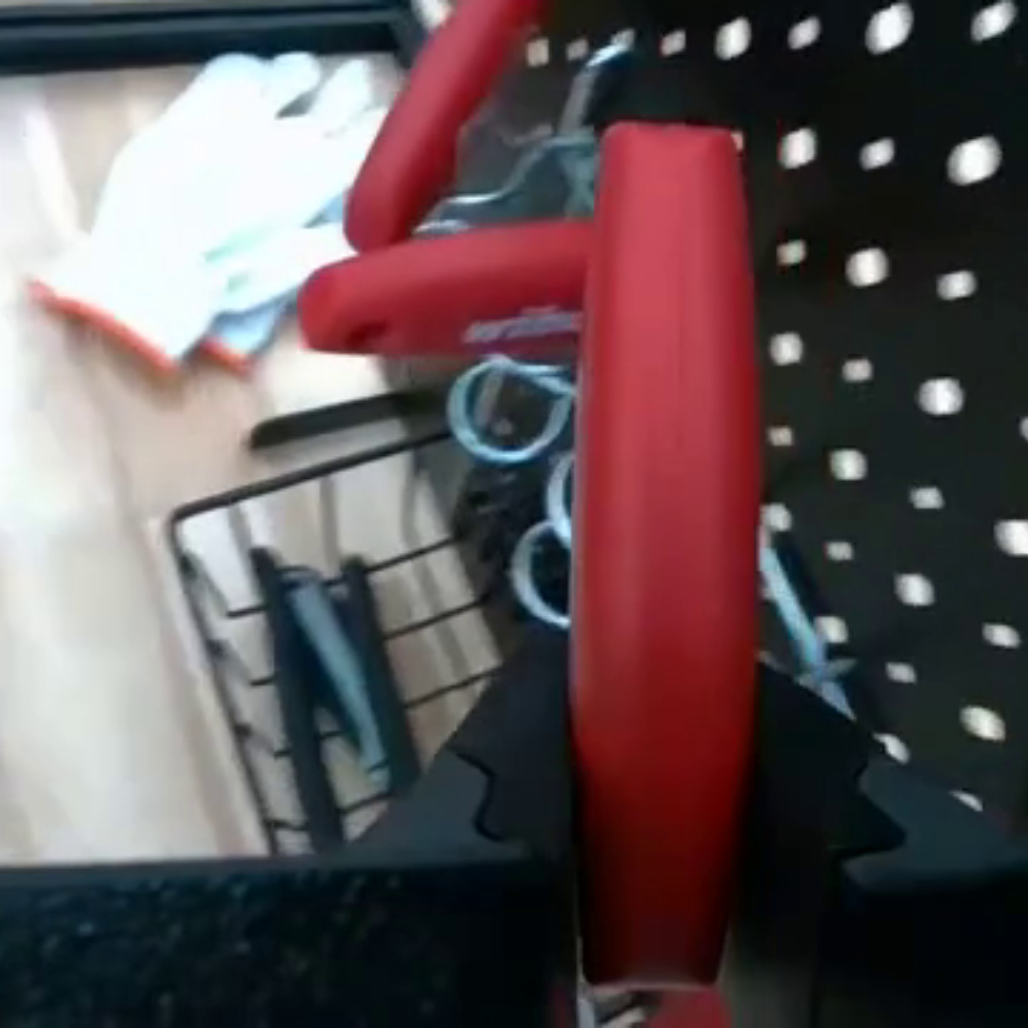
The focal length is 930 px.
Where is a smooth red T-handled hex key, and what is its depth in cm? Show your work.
Pixel: (666, 486)
Opposite edges: (576, 551), (756, 555)
Size in the image = sqrt((756 - 576)^2 + (555 - 551)^2) = 180 px
True size ≈ 1.5 cm
Depth = focal length * true size / size in the image = 930 * 1.5 / 180 = 7.8 cm
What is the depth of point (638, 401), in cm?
7.8
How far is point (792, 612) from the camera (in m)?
0.189
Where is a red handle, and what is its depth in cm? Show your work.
Pixel: (406, 175)
Opposite edges: (399, 98), (459, 130)
Size in the image = sqrt((459 - 399)^2 + (130 - 98)^2) = 68 px
True size ≈ 1.1 cm
Depth = focal length * true size / size in the image = 930 * 1.1 / 68 = 15.0 cm
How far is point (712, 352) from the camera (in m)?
0.079
